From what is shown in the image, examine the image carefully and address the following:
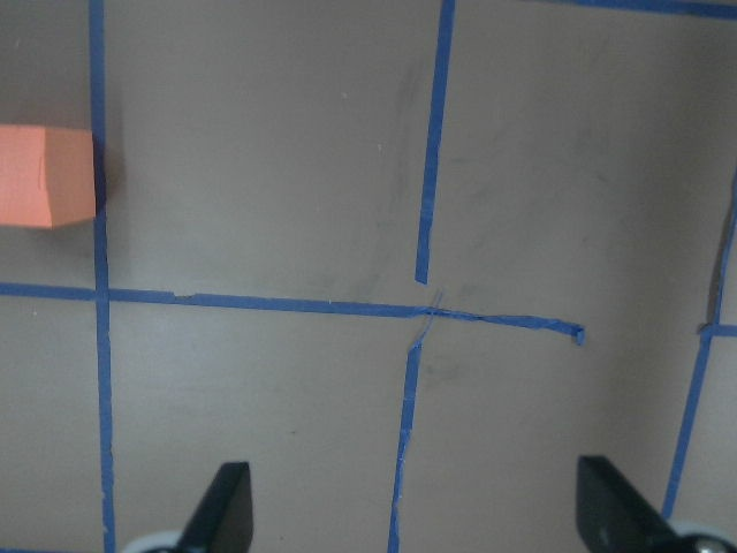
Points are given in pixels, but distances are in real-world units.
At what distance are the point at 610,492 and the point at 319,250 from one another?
307mm

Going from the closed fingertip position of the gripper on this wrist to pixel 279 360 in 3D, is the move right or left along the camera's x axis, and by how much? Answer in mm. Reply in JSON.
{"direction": "left", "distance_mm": 84}

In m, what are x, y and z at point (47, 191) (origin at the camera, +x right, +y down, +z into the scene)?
(-0.203, -0.054, 0.335)

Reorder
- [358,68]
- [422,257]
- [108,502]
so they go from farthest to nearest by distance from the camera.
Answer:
[108,502] → [422,257] → [358,68]

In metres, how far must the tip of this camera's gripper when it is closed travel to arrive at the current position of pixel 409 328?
0.264

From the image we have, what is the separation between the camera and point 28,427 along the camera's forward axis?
0.431 m

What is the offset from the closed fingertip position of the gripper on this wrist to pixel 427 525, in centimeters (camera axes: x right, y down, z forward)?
(3.8, 15.6, 30.1)

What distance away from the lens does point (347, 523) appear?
459mm

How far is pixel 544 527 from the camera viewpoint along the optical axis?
18.33 inches

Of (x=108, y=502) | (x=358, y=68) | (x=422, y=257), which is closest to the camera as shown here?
(x=358, y=68)

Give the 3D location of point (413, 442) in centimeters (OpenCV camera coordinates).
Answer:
(3.7, 13.7, 44.4)

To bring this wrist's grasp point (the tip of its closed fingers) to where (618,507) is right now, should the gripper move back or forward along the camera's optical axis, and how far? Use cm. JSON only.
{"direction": "back", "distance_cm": 4.1}

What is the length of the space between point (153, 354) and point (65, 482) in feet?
0.456

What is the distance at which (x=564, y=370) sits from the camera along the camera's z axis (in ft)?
1.424

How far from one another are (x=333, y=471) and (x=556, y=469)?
0.621 feet

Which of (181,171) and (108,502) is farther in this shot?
(108,502)

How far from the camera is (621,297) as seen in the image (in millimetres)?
422

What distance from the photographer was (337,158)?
393 millimetres

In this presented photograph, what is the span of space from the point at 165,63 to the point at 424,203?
8.23 inches

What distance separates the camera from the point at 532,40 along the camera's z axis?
0.379 m

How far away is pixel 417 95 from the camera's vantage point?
385 mm

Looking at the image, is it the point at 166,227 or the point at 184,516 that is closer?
the point at 166,227

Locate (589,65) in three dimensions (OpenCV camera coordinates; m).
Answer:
(0.157, -0.153, 0.383)

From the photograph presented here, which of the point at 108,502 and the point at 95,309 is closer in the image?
the point at 95,309

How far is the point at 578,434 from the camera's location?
0.447 meters

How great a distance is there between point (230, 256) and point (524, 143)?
0.235 metres

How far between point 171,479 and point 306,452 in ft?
0.380
